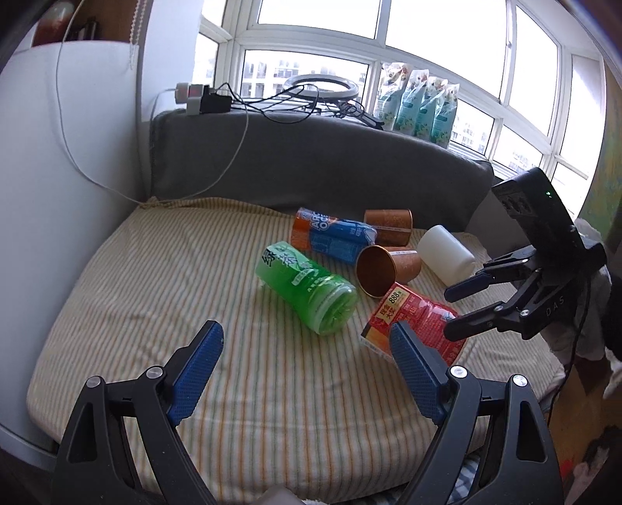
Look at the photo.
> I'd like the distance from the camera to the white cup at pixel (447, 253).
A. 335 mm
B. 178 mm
A
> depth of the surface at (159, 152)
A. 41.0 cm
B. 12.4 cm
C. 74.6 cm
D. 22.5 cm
A
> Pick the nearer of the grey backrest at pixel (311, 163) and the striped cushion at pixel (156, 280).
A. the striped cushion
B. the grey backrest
A
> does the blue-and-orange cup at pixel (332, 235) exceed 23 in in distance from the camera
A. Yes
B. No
B
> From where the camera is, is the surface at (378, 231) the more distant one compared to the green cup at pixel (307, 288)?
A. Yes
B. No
A
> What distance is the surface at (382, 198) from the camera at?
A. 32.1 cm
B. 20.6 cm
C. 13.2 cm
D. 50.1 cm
D
